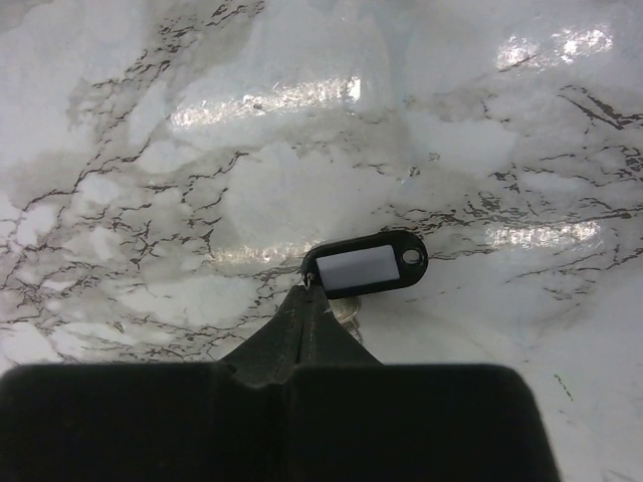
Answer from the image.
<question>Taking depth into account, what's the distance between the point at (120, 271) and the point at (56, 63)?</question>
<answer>9.1 centimetres</answer>
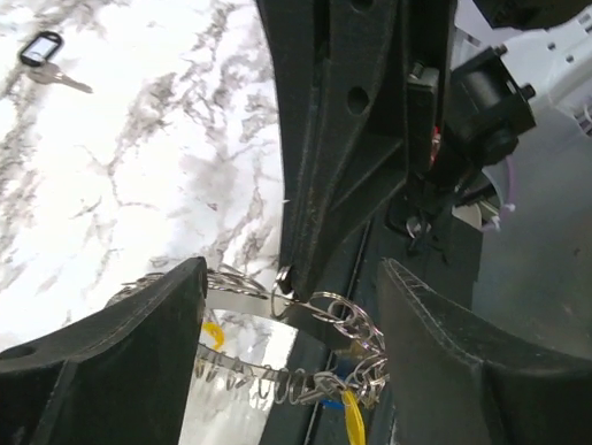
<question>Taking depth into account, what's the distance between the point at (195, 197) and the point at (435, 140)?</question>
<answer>24.6 centimetres</answer>
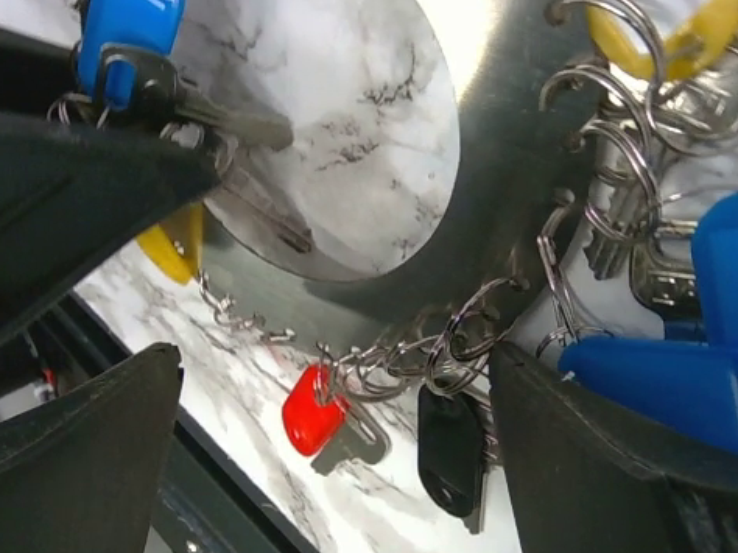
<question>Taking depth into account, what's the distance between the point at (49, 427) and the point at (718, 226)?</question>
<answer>11.0 centimetres</answer>
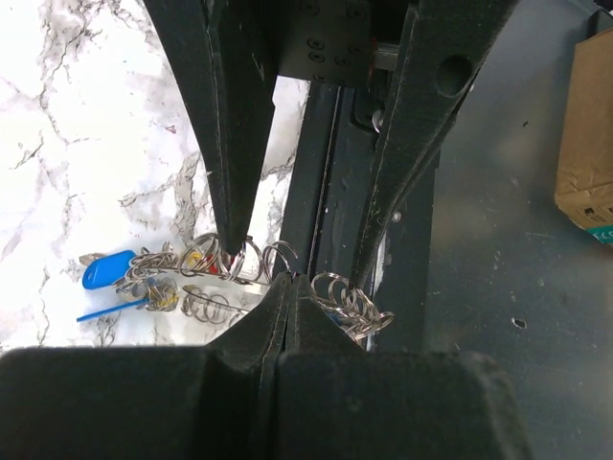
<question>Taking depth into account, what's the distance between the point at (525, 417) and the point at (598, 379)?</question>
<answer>13.9 centimetres</answer>
